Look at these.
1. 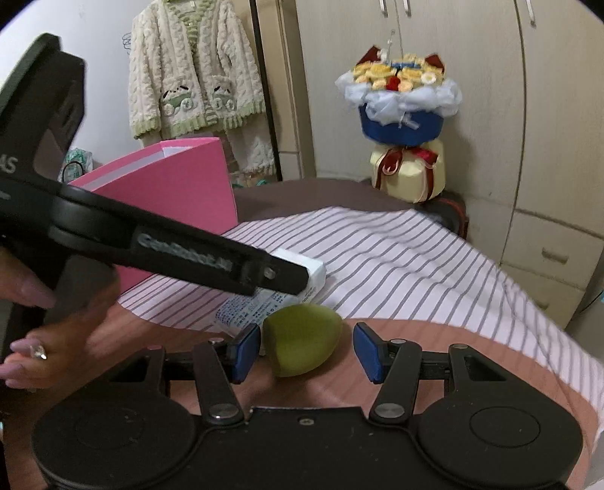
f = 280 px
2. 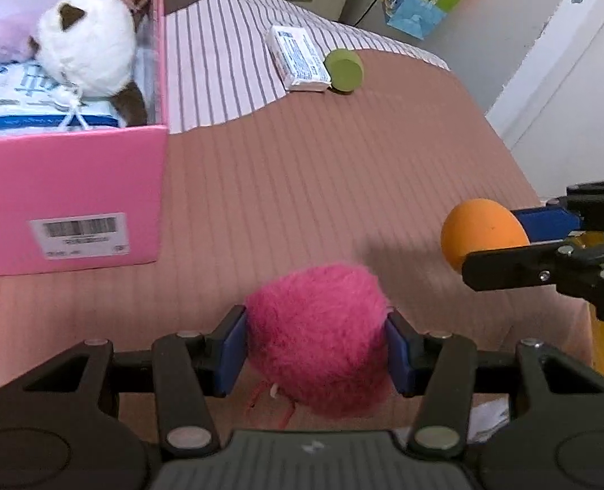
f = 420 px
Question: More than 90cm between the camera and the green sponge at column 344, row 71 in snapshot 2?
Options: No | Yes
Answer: No

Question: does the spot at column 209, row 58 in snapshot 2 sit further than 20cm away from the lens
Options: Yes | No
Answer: Yes

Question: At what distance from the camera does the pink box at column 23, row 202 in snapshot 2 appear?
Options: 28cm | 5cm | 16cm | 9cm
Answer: 16cm

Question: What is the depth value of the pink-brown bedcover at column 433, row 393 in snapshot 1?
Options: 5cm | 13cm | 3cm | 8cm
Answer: 13cm

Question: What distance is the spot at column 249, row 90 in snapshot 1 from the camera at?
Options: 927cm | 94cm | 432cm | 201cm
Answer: 94cm

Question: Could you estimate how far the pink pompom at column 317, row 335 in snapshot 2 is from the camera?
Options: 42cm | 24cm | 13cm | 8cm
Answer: 13cm

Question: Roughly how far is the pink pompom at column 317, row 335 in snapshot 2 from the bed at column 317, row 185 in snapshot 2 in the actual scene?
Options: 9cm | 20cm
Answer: 20cm

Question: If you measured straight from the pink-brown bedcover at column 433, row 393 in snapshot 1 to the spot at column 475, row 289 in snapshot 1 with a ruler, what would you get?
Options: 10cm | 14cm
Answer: 14cm

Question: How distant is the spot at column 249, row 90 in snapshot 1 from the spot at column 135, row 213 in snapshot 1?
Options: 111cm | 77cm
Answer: 111cm

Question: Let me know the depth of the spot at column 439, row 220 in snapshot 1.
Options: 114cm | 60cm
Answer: 60cm

